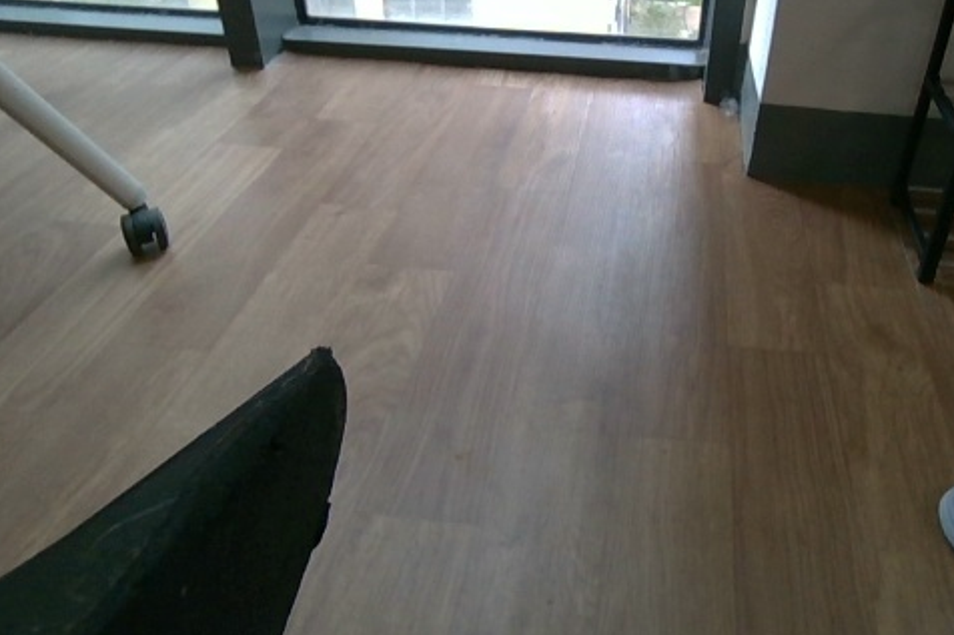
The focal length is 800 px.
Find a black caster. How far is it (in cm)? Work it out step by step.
Pixel: (143, 227)
Edge pixels: (138, 206), (150, 255)
Span in pixels = √((150 - 138)² + (255 - 206)²) = 50 px
Real span ≈ 6.1 cm
Distance = focal length × real span / span in pixels = 800 × 6.1 / 50 = 97.6 cm
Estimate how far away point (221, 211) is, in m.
1.064
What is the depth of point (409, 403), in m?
0.768
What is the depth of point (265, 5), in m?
1.484
